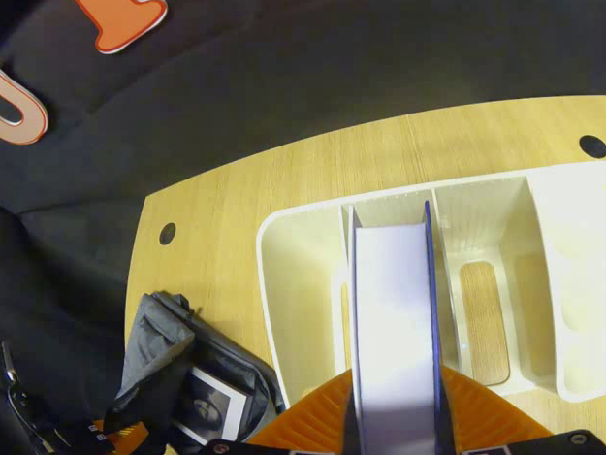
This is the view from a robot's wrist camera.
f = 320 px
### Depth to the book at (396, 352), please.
Roughly 11cm from the viewpoint.

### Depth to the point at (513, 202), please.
Roughly 24cm from the viewpoint.

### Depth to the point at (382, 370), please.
Roughly 11cm from the viewpoint.

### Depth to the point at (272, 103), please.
Roughly 48cm from the viewpoint.

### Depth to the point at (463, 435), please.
Roughly 7cm from the viewpoint.

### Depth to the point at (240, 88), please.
Roughly 44cm from the viewpoint.

